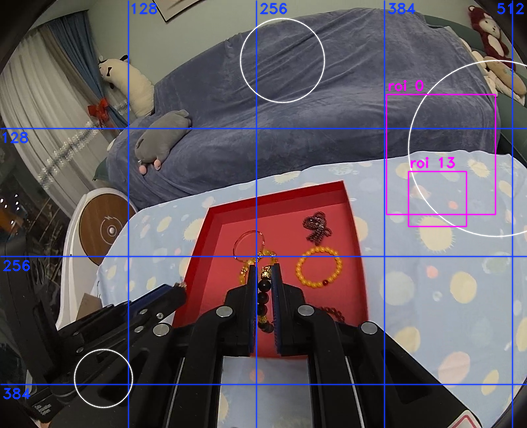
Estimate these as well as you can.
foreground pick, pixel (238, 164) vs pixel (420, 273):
pixel (420, 273)
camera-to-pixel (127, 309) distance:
0.135 meters
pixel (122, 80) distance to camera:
1.121 meters
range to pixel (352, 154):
0.734 meters
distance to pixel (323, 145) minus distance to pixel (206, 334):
0.676 meters
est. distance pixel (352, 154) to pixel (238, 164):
0.487 meters
